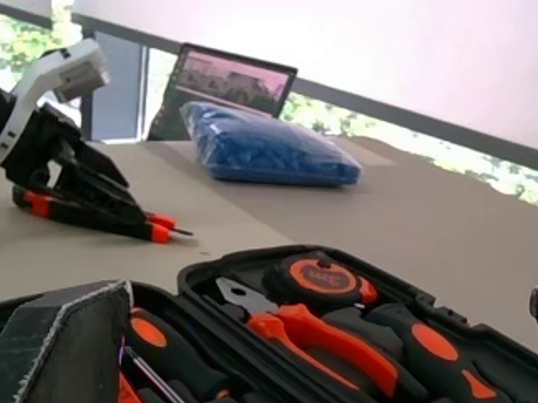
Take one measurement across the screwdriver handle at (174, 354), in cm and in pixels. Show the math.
True size ≈ 2.1 cm
Opposite edges: (159, 372), (187, 341)
Size in pixels = √((187 - 159)² + (372 - 341)²) = 42 px
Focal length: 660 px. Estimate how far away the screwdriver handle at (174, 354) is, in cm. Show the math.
Depth = focal length × true size / size in pixels = 660 × 2.1 / 42 = 33.0 cm
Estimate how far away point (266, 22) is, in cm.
122.1
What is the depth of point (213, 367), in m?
0.330
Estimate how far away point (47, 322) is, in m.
0.074
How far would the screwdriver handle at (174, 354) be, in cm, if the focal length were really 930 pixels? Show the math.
Depth = focal length × true size / size in pixels = 930 × 2.1 / 42 = 46.5 cm
